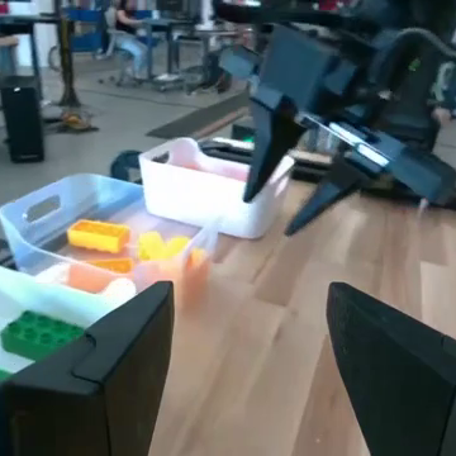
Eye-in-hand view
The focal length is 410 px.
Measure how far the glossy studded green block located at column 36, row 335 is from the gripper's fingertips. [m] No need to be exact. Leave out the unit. 0.28
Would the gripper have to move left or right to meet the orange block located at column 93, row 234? left
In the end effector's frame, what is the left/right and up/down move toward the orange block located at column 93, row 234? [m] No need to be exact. left: 0.16, down: 0.11
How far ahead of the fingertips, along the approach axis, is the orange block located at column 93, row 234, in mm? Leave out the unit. 355
